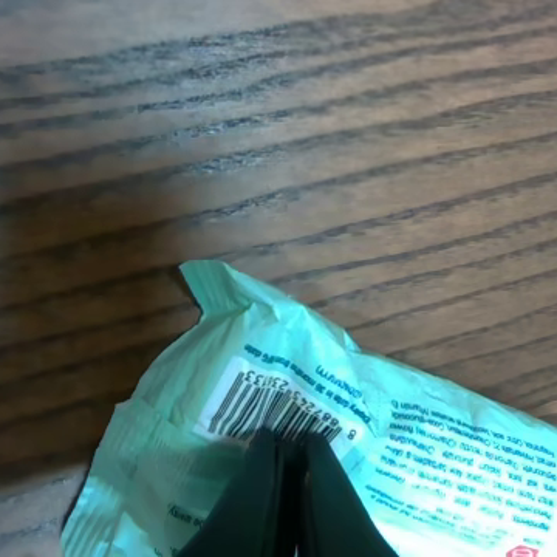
how far is the green packet off the gripper line vertically in the hand cam
=> Down by 0.3 inches.
From the wrist camera, does the green packet show up left or right of the gripper?
(a) left
(b) right
=> (b)
Camera-to-green packet range?
(a) 3.9 inches
(b) 1.8 inches
(c) 0.8 inches
=> (a)
